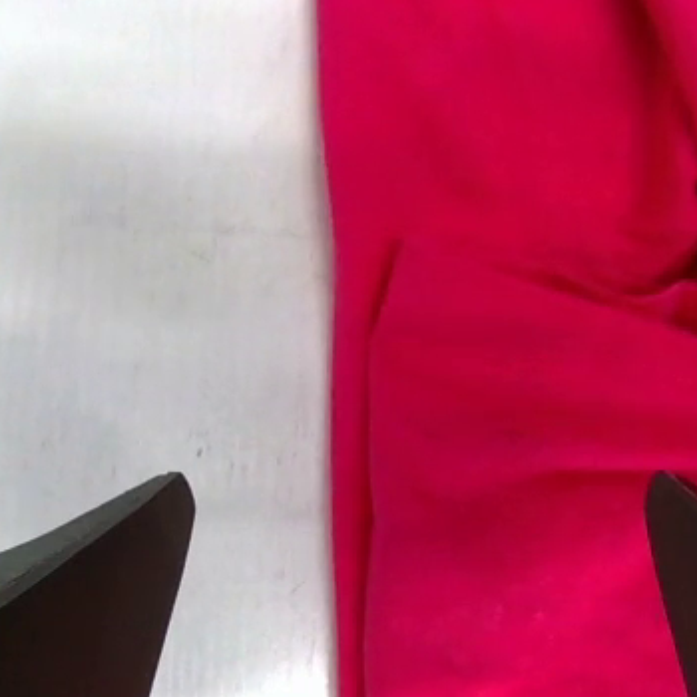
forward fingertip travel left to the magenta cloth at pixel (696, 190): 4 inches
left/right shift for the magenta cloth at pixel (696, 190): right by 3 inches
